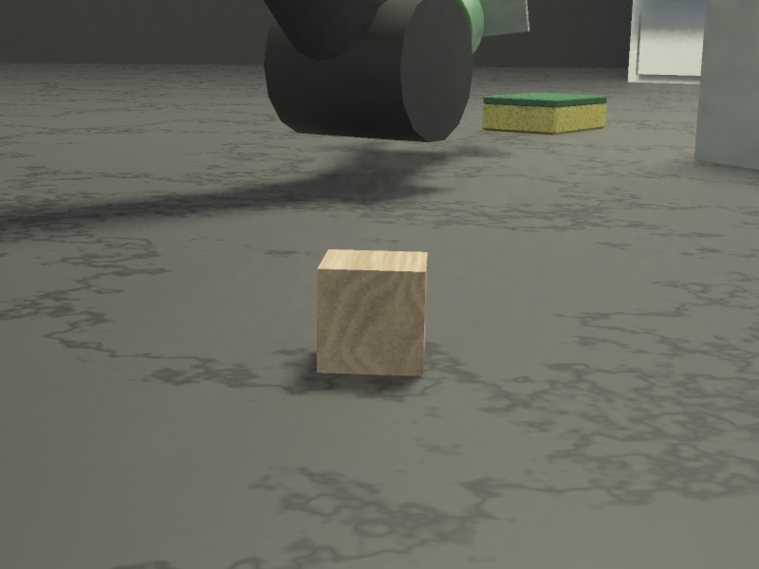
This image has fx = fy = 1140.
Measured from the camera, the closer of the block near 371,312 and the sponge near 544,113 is the block.
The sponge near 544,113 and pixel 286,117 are 36 centimeters apart.
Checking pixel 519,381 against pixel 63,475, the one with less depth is pixel 63,475.
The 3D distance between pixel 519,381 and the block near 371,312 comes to 3 centimeters.
